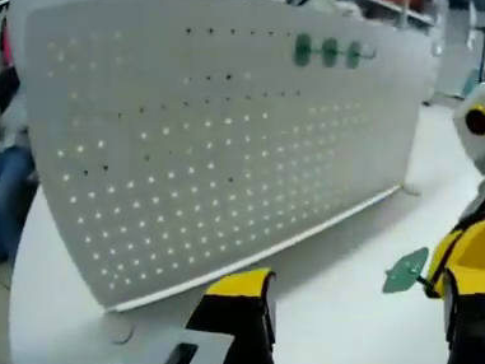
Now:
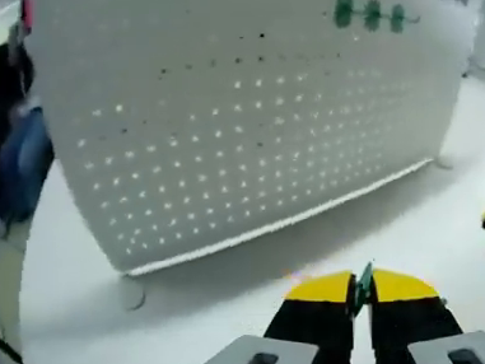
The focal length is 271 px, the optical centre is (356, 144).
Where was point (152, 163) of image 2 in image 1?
[131, 198]
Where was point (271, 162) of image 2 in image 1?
[243, 196]
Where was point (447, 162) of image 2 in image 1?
[414, 188]
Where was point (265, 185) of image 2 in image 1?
[238, 219]
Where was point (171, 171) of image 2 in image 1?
[149, 206]
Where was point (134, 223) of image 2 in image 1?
[117, 258]
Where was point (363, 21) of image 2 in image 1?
[320, 59]
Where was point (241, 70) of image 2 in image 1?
[211, 109]
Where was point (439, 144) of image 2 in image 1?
[404, 172]
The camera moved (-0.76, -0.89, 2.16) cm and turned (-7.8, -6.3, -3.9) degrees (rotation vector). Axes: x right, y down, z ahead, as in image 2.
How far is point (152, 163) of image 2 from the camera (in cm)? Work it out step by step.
In image 1: (131, 198)
Lens distortion: too large to triangulate
Depth by eye ≈ 22.1 cm
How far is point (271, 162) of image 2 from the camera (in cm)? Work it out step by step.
In image 1: (243, 196)
Lens distortion: too large to triangulate
Depth by eye ≈ 33.3 cm
